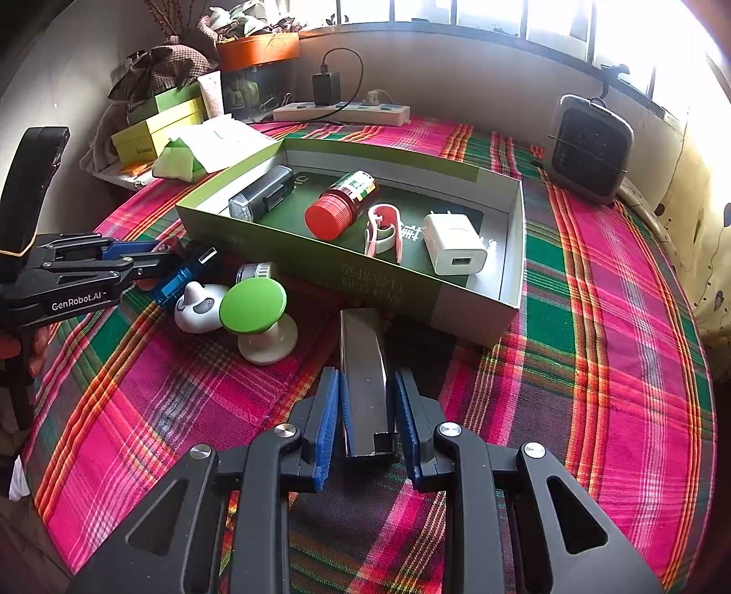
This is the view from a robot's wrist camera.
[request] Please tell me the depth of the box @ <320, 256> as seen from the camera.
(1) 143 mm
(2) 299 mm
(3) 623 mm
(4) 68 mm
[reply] 1
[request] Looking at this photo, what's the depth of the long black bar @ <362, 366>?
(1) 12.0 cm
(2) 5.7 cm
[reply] 1
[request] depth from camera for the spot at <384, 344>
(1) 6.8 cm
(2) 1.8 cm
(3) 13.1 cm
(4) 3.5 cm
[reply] 3
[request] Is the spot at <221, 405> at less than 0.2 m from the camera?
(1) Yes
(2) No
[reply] 1
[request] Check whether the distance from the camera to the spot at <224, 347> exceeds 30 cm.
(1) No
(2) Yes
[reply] 1
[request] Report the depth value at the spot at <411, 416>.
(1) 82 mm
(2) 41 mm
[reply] 1
